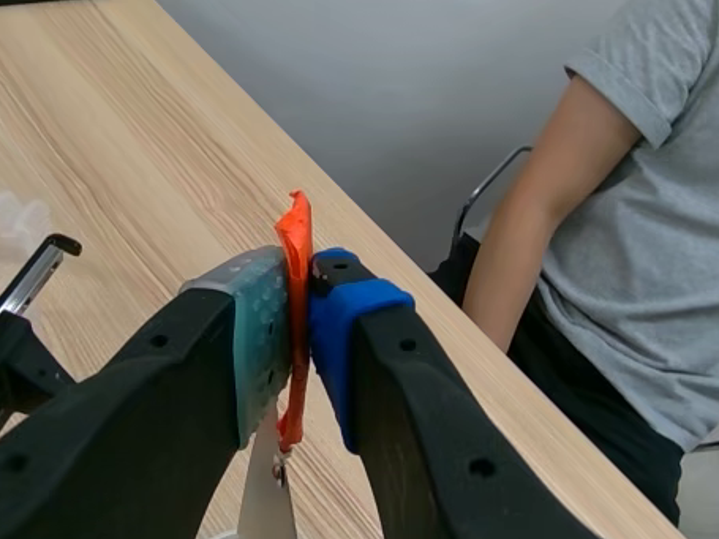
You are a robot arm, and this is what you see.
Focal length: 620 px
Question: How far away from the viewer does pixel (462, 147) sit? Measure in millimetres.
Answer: about 1044 millimetres

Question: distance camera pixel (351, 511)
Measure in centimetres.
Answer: about 43.3 centimetres

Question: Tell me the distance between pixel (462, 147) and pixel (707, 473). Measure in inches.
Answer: about 40.9 inches

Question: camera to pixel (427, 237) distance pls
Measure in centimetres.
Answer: about 120.7 centimetres

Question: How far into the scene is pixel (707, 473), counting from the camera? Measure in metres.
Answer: about 1.460 metres

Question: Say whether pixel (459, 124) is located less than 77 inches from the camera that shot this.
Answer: yep

